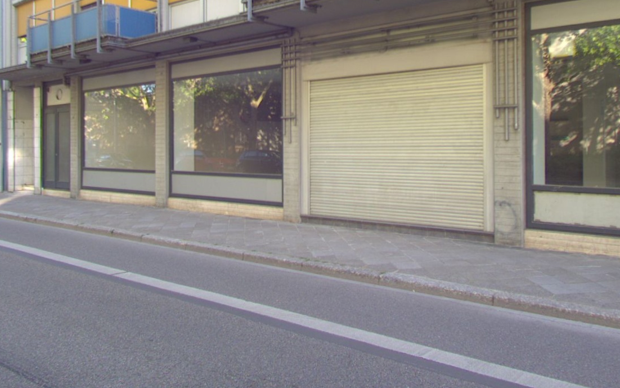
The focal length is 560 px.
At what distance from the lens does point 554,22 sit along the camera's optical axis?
25.1 ft

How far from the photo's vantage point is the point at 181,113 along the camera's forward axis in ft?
42.9

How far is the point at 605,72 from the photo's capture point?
39.3 feet

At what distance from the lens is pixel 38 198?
16336 millimetres

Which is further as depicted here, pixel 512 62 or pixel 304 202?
pixel 304 202

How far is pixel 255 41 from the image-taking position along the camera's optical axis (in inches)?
422

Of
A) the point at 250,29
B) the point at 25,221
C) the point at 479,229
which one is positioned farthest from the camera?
the point at 25,221

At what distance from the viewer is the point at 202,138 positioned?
18.9 m

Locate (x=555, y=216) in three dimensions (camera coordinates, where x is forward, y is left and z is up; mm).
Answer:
(7916, -3308, -274)

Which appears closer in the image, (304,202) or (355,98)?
(355,98)

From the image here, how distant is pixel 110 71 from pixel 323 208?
749cm

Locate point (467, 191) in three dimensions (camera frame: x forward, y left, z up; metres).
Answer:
(8.59, -2.34, 0.05)

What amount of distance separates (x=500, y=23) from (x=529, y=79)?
874mm

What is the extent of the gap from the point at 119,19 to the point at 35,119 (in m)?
6.58

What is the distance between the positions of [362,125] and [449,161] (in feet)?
5.47

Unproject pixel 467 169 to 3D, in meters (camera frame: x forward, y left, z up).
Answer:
(8.59, -2.35, 0.37)

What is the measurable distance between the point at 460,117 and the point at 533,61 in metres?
1.30

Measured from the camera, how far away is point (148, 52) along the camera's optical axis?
12.5m

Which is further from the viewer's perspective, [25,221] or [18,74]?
[18,74]

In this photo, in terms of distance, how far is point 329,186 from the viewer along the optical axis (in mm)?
10165

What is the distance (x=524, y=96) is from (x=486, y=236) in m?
2.02

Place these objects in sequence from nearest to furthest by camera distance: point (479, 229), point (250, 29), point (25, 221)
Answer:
1. point (479, 229)
2. point (250, 29)
3. point (25, 221)

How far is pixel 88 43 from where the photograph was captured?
12.3 metres
